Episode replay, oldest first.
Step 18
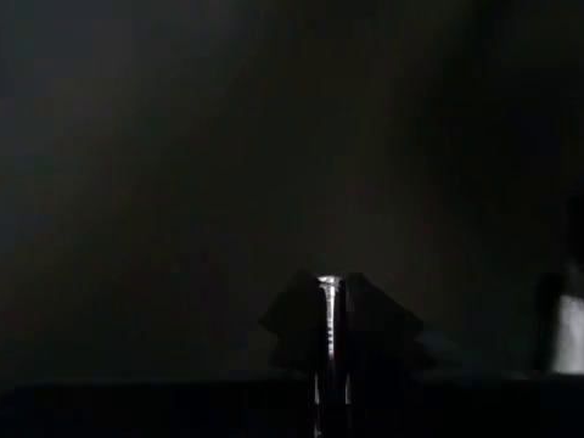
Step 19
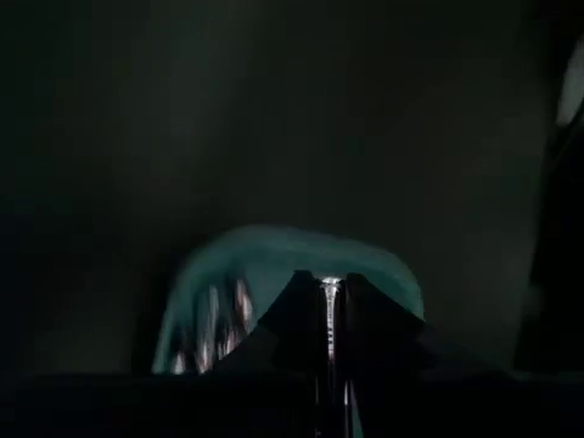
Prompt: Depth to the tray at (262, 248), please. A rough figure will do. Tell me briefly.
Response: Close to 0.20 metres.

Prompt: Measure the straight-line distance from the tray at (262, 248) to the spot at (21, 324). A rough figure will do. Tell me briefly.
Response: About 0.11 metres apart.

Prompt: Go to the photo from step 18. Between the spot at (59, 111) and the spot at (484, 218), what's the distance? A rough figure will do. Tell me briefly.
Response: Roughly 0.15 metres in a straight line.

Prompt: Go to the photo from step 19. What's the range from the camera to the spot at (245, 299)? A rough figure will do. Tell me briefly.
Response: Maybe 0.19 metres.

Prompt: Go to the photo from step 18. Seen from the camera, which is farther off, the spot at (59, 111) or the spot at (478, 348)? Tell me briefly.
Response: Looks like the spot at (59, 111).

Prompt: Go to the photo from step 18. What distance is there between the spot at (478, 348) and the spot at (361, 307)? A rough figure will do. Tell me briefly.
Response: Looks like 0.05 metres.

